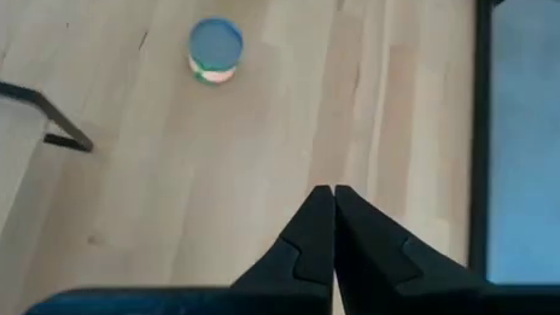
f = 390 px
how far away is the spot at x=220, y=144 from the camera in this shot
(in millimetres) roughly 494 mm
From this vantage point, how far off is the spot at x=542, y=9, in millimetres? roughly 1846 mm
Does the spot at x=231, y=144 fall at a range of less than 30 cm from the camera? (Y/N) N
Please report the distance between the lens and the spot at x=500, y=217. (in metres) roughly 1.544 m
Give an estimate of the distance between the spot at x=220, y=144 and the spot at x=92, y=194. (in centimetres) roughly 15.6 cm
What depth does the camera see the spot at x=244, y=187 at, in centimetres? roughly 49.0 cm
